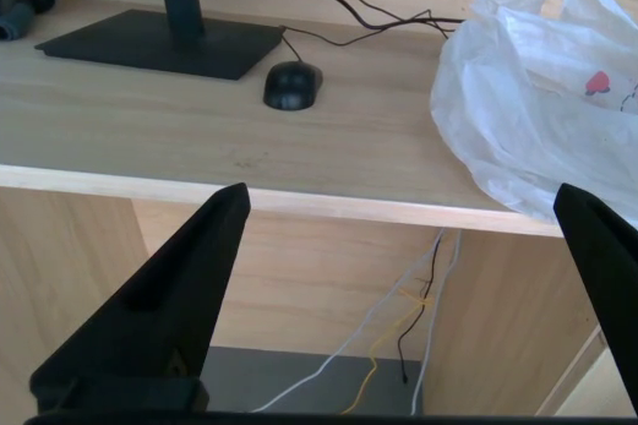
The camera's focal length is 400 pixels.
Question: Tell me how wide the black mouse at (293, 82) is.
[1] 33 millimetres
[2] 97 millimetres
[3] 56 millimetres
Answer: [3] 56 millimetres

Question: Guess how far the black mouse at (293, 82) is from the lens.
[1] 647 millimetres
[2] 245 millimetres
[3] 398 millimetres
Answer: [3] 398 millimetres

Question: Give me the range from the camera to the bag at (573, 102).
[1] 533 millimetres
[2] 251 millimetres
Answer: [2] 251 millimetres

